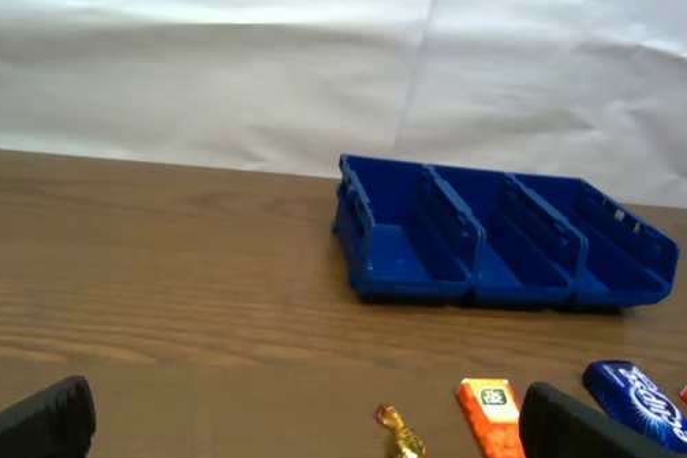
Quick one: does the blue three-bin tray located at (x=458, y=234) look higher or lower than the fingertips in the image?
higher
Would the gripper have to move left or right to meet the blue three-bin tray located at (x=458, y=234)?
right
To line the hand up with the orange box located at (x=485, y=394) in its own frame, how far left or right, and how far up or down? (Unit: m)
right: 0.121 / down: 0.158
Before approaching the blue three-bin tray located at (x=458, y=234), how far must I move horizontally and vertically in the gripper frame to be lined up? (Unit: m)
right: 0.126 / down: 0.097
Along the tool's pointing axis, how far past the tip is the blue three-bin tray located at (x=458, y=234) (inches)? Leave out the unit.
11.8
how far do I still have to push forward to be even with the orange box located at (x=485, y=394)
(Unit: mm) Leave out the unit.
167
